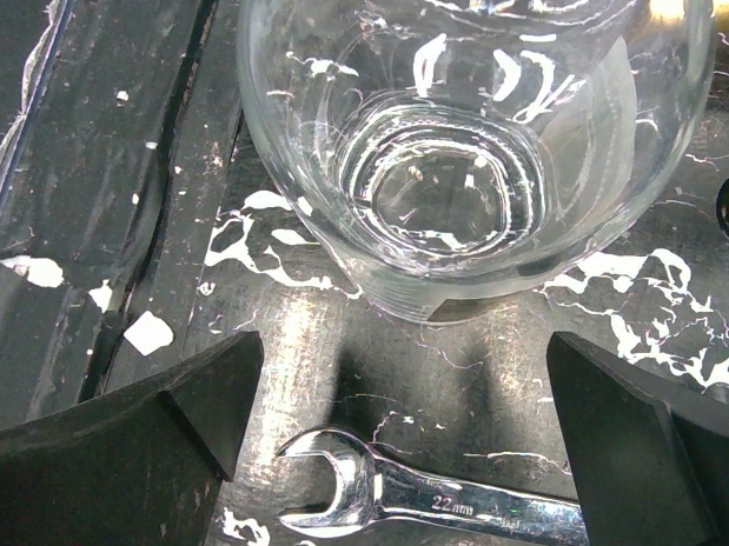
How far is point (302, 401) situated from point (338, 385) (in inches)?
0.67

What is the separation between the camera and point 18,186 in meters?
0.251

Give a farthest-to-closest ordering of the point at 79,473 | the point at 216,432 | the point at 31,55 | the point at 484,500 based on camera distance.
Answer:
the point at 31,55, the point at 484,500, the point at 216,432, the point at 79,473

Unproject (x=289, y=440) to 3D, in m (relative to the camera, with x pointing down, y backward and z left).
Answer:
(0.071, -0.219, 0.031)

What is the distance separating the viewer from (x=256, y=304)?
9.12 inches

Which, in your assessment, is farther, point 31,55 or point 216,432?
point 31,55

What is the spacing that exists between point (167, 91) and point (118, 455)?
22.1 cm

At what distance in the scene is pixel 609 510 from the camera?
0.327 feet

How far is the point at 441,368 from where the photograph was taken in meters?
0.220

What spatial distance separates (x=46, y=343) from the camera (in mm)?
240

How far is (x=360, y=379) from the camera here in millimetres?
222

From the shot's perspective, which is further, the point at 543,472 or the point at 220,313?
the point at 220,313

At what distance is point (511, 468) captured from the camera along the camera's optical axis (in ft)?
0.690

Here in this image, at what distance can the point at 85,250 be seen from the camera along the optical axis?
0.246 metres

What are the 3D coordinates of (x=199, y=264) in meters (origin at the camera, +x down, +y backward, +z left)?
(-0.004, -0.246, 0.076)

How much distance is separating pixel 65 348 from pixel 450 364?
0.566 ft

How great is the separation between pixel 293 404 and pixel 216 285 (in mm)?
63

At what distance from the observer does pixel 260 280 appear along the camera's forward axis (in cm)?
23.3

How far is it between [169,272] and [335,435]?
110 millimetres

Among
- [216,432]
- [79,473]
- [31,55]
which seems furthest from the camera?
[31,55]

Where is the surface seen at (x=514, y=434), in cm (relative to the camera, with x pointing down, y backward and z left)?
(6.9, -21.2, -6.4)

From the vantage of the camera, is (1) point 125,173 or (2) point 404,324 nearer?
(2) point 404,324

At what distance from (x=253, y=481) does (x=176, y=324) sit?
0.080 meters
